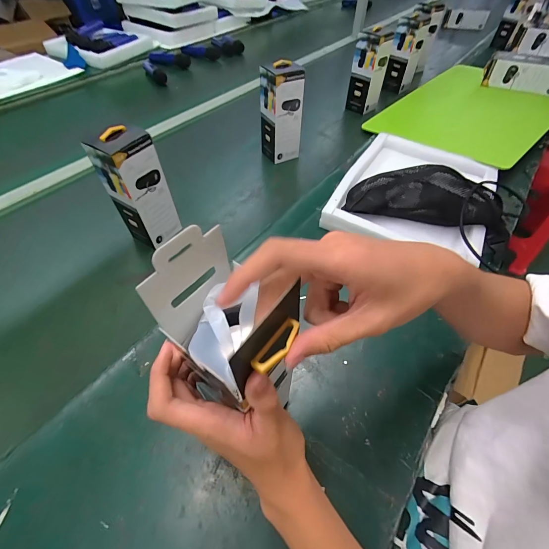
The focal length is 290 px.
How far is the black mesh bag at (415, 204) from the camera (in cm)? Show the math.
Opposite edges: (342, 207), (509, 235)
True span ~ 33.1 cm
Span in the image = sqrt((509 - 342)**2 + (235 - 207)**2) = 169 px
Distance = focal length * true span / span in the image = 290 * 33.1 / 169 = 56.8 cm
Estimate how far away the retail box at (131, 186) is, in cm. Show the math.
Opposite edges: (109, 126), (169, 239)
True span ~ 23.0 cm
Span in the image = sqrt((169 - 109)**2 + (239 - 126)**2) = 128 px
Distance = focal length * true span / span in the image = 290 * 23.0 / 128 = 52.1 cm
